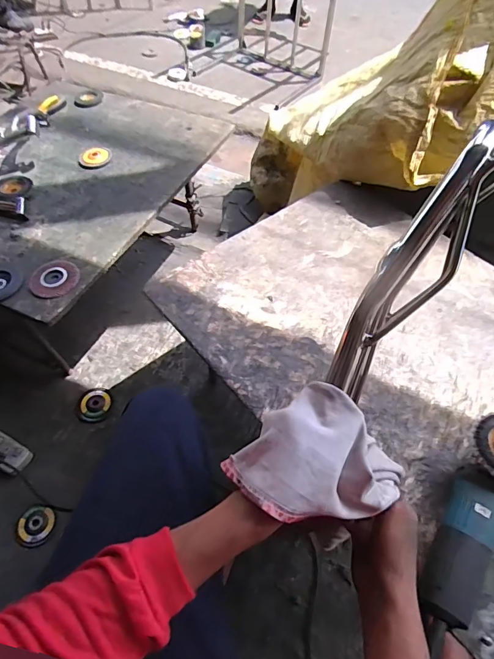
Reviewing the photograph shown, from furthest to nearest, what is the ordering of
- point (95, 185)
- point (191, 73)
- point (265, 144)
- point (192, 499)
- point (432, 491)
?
point (191, 73), point (265, 144), point (95, 185), point (432, 491), point (192, 499)

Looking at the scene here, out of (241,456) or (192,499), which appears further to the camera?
(192,499)

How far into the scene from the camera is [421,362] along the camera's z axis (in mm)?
697

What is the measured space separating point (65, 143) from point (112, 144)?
11.9 centimetres

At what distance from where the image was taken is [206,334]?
72.0cm

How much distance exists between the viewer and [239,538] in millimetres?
330

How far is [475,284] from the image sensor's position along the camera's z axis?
2.589ft

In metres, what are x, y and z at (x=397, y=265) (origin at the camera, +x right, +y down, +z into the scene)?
(0.134, -0.057, 0.362)

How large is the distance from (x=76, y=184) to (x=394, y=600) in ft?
3.29

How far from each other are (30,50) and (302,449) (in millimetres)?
2729

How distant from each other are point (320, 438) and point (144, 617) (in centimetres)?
19.1

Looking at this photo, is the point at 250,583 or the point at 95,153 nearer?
the point at 250,583

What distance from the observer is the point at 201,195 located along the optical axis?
154.6 centimetres

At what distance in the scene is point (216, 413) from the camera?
113.5 cm

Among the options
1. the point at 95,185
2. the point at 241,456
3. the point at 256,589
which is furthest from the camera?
the point at 95,185

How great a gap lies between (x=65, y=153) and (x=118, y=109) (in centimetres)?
23.2

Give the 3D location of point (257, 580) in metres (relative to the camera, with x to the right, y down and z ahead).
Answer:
(0.023, 0.541, 0.876)

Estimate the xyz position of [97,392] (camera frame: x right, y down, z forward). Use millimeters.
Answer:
(-401, 170, 1090)

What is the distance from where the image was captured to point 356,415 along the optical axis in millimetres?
371

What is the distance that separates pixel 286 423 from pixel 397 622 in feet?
0.65

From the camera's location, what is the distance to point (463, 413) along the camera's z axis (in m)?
0.64

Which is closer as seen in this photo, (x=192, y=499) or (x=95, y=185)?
(x=192, y=499)

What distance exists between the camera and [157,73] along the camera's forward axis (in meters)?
2.40
